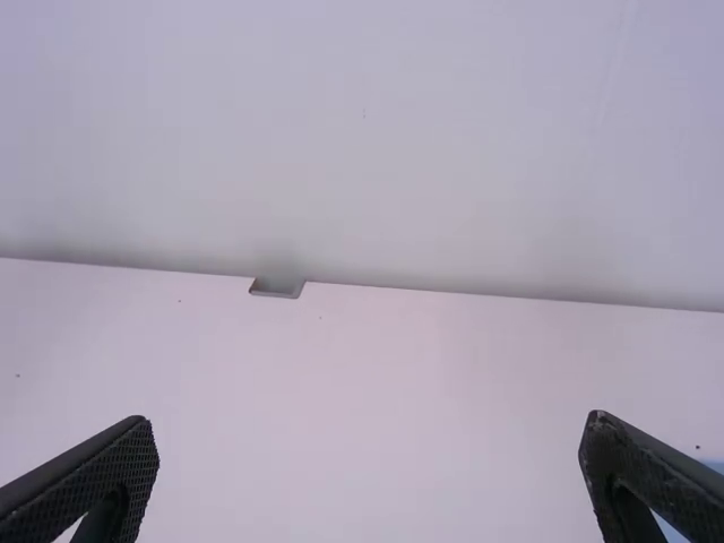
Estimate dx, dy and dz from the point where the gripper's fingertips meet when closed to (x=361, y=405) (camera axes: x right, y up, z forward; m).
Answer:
(-0.002, -0.083, 0.311)

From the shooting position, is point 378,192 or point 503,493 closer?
point 503,493

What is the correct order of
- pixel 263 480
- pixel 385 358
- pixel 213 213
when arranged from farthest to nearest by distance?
1. pixel 213 213
2. pixel 385 358
3. pixel 263 480

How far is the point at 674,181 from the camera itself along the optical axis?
0.405 m

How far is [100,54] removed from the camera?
0.435 metres

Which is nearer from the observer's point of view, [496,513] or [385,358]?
[496,513]

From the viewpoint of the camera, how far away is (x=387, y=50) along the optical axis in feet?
1.253

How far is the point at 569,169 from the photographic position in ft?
1.369

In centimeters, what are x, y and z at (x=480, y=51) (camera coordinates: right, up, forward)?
(9.8, 18.8, 36.8)

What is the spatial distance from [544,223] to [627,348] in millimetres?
148

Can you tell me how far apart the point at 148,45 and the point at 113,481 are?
0.455 meters

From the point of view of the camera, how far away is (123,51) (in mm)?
428

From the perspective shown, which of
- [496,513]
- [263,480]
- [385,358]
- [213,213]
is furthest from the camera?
[213,213]

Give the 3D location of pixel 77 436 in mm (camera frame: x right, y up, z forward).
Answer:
(-260, -145, 400)

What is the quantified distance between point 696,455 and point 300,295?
40.2cm

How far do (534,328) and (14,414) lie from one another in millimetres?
523

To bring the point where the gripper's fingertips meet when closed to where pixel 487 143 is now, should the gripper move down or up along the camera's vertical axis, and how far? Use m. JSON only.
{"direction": "up", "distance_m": 0.161}

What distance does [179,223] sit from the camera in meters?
0.557

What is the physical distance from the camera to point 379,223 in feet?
1.633

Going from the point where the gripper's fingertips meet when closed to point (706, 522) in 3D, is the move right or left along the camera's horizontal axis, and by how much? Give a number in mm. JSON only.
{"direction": "right", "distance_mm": 47}

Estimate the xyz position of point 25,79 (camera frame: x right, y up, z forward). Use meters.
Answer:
(-0.361, 0.210, 0.469)

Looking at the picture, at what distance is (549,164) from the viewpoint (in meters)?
0.418

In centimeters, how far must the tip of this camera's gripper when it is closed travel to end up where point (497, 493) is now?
29.4

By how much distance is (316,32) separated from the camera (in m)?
0.384

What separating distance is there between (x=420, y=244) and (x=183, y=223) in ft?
0.971

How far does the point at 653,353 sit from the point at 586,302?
9.6cm

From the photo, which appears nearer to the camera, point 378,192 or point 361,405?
point 361,405
